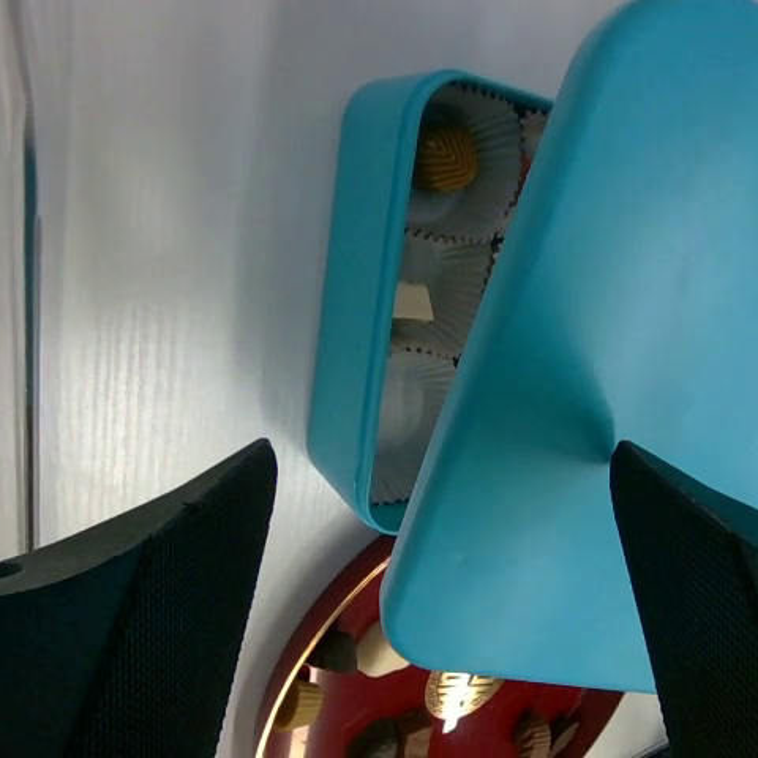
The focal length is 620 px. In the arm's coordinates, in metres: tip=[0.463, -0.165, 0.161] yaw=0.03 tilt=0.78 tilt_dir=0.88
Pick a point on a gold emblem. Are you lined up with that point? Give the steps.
Gold emblem: at (452, 695)
Where the gripper would land if lowered straight down: (439, 456)
Error right in the image ≈ 0.102 m
Error up in the image ≈ -0.258 m
Image right, in the arm's axes = (cos(yaw), sin(yaw)) = (cos(0.03), sin(0.03)) = (1.000, 0.030)
Image up, in the arm's axes = (-sin(yaw), cos(yaw)) = (-0.030, 1.000)
Move = error right × image right + error up × image up = 0.102 × (1.000, 0.030) + (-0.258) × (-0.030, 1.000) = (0.110, -0.255) m
Target = tip + move = (0.463, -0.165) + (0.110, -0.255) = (0.573, -0.420) m
Distance to move = √(0.110² + (-0.255)²) = 0.278 m
Lined up (within 0.02 m)? 0.278 ≥ 0.02, so no
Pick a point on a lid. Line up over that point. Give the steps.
Lid: at (724, 291)
Where the gripper would land if lowered straight down: (439, 456)
Error right in the image ≈ 0.060 m
Error up in the image ≈ 0.038 m
Image right, in the arm's axes = (cos(yaw), sin(yaw)) = (cos(0.03), sin(0.03)) = (1.000, 0.030)
Image up, in the arm's axes = (-sin(yaw), cos(yaw)) = (-0.030, 1.000)
Move = error right × image right + error up × image up = 0.060 × (1.000, 0.030) + 0.038 × (-0.030, 1.000) = (0.059, 0.040) m
Target = tip + move = (0.463, -0.165) + (0.059, 0.040) = (0.522, -0.125) m
Distance to move = √(0.059² + 0.040²) = 0.071 m
Lined up to begin with (within 0.02 m)? 0.071 ≥ 0.02, so no
